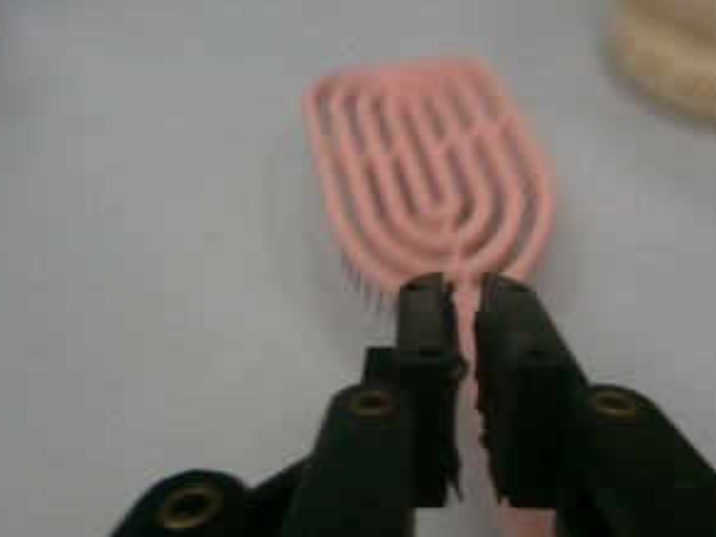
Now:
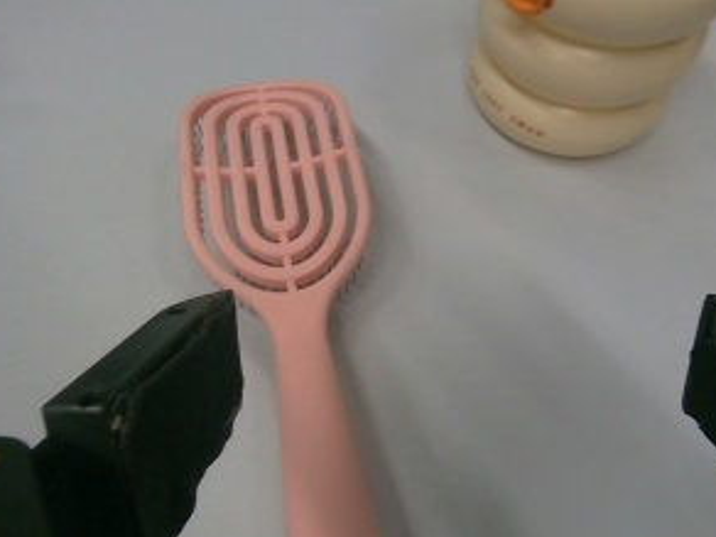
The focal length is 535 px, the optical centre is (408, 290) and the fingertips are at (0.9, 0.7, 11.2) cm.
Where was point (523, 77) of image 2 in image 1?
[706, 17]
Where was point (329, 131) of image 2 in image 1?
[481, 105]
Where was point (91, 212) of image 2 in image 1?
[191, 224]
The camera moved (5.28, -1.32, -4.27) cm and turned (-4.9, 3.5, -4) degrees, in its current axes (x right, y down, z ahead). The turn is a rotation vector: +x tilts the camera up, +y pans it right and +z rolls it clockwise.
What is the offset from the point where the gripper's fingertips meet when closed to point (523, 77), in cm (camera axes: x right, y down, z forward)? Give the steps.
Same point in image 1: (706, 17)
Lens distortion: small
Without the rotation = (706, 17) rotated by (4.9, -3.5, 4) degrees = (697, -12)
Shift in x = 697 - 523 = 174 px
Pixels from centre = 697 - 408 = 289 px
Depth = (focal length × move right - pixels from centre × move ahead) / shift = (535 × 5.28 - 289 × (-4.27)) / 174 = (2824.8 - (-1234.03)) / 174 = 4058.83 / 174 = 23.3 cm
Right of the camera = (x - centre x) × depth / focal length = (523 - 408) × 23.3 / 535 = 5.0 cm
Down from the camera = (y - centre y) × depth / focal length = (77 - 290) × 23.3 / 535 = -9.3 cm
Offset = (right, down, depth) - fingertips = (5.0, -9.3, 23.3) - (0.9, 0.7, 11.2) = (4.1, -10.0, 12.1) cm
Between the fingers? no
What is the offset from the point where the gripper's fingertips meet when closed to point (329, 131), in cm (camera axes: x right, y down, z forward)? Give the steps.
Same point in image 1: (481, 105)
Lens distortion: small
Without the rotation = (481, 105) rotated by (4.9, -3.5, 4) degrees = (464, 58)
Shift in x = 464 - 329 = 135 px
Pixels from centre = 464 - 408 = 56 px
Depth = (focal length × move right - pixels from centre × move ahead) / shift = (535 × 5.28 - 56 × (-4.27)) / 135 = (2824.8 - (-239.12)) / 135 = 3063.92 / 135 = 22.7 cm
Right of the camera = (x - centre x) × depth / focal length = (329 - 408) × 22.7 / 535 = -3.4 cm
Down from the camera = (y - centre y) × depth / focal length = (131 - 290) × 22.7 / 535 = -6.7 cm
Offset = (right, down, depth) - fingertips = (-3.4, -6.7, 22.7) - (0.9, 0.7, 11.2) = (-4.3, -7.4, 11.5) cm
Between the fingers? no
